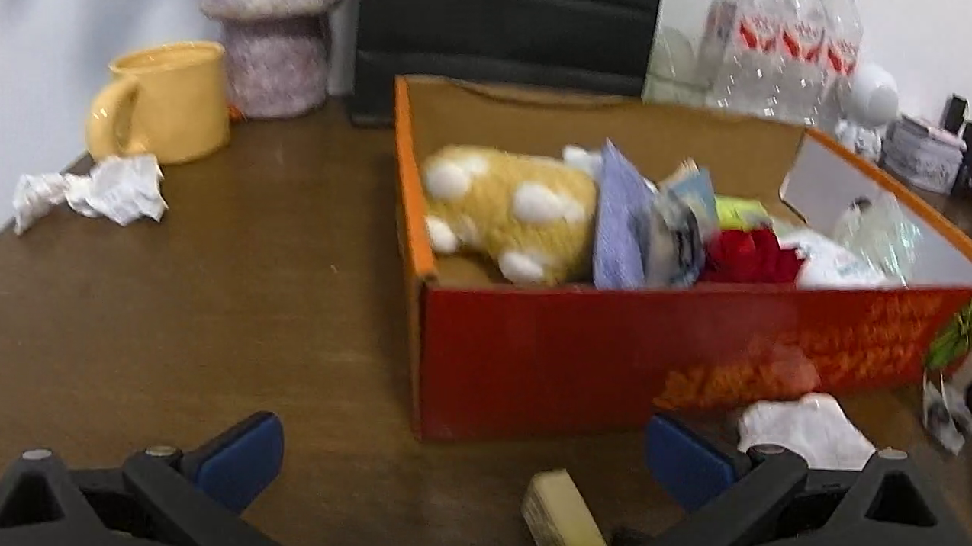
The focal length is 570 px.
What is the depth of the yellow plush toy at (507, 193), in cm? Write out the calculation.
Actual span ≈ 5.9 cm
Edges: (495, 268), (514, 153)
Span in pixels = √((514 - 495)² + (268 - 153)²) = 117 px
Distance = focal length × actual span / span in pixels = 570 × 5.9 / 117 = 28.7 cm
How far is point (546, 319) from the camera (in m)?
0.169
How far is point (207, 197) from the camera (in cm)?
34.5
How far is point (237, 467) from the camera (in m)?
0.112
